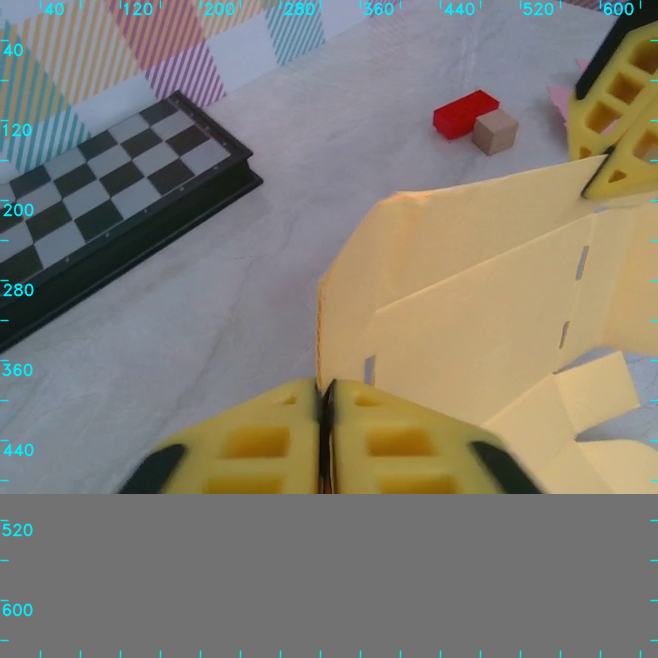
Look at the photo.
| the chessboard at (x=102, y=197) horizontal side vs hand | Left. |
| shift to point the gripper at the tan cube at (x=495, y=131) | Right by 169 mm / up by 3 mm. |
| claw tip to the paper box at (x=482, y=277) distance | 85 mm. |
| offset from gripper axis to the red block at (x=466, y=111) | Right by 152 mm / up by 16 mm. |
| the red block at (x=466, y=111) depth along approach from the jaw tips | 379 mm. |
